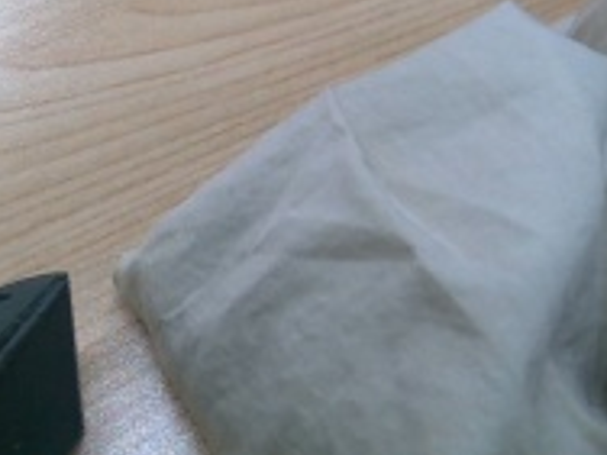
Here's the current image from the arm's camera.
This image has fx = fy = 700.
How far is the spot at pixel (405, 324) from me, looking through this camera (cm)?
Close to 9.0 cm.
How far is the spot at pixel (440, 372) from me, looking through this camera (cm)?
Close to 8.6 cm.
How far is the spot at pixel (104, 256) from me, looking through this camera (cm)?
Close to 11.2 cm.
